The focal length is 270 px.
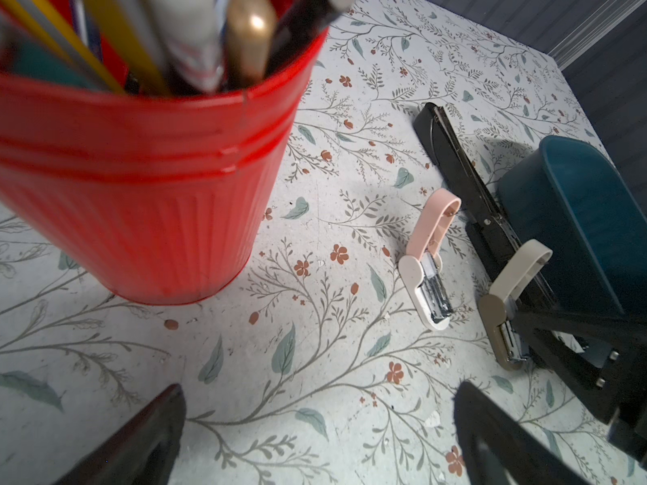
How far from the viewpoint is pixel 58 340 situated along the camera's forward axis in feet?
0.467

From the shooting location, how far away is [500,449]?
0.072m

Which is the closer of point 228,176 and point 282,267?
point 228,176

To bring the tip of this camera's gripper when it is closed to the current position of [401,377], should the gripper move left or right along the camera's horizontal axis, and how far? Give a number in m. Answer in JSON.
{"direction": "right", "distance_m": 0.062}

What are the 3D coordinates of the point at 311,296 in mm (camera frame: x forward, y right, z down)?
(207, -9, 38)

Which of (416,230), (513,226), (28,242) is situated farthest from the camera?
(513,226)

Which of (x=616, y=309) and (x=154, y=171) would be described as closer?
(x=154, y=171)

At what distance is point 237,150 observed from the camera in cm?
6.1

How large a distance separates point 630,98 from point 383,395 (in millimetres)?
808

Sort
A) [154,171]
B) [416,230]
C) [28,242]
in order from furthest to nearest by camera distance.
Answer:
1. [416,230]
2. [28,242]
3. [154,171]

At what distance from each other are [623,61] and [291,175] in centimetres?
81.3

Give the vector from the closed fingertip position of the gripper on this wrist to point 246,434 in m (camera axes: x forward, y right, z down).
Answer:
(0.067, -0.043, 0.056)

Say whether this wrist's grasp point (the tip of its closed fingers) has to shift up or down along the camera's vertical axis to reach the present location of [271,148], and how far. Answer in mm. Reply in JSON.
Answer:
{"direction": "up", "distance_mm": 75}

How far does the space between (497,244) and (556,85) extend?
20.92 inches

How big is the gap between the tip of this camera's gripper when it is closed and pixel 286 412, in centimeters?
9.6

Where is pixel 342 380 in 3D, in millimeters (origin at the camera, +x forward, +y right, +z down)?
(194, 13, 92)

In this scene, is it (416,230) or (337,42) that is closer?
(416,230)

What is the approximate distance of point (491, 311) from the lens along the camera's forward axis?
25.8cm

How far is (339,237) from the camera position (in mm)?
235

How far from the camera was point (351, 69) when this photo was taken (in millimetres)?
325

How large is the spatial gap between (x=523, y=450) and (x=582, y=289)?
28.6 centimetres

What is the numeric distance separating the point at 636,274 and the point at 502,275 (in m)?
0.247

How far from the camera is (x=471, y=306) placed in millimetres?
267

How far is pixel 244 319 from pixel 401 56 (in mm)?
387

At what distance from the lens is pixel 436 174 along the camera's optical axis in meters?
0.319

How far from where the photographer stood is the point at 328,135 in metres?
0.273

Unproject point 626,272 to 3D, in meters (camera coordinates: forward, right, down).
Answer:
(0.348, 0.380, 0.035)
